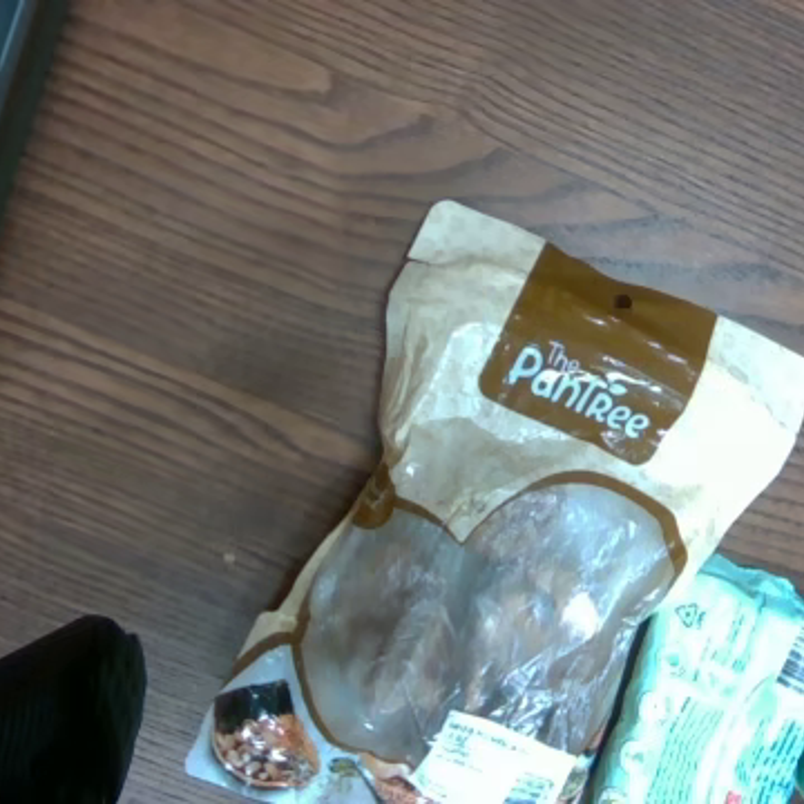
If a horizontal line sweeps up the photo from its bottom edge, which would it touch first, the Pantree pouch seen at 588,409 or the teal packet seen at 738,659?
the teal packet

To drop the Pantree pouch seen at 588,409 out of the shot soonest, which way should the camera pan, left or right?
left

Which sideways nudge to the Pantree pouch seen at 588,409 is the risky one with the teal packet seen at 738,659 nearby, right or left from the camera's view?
right

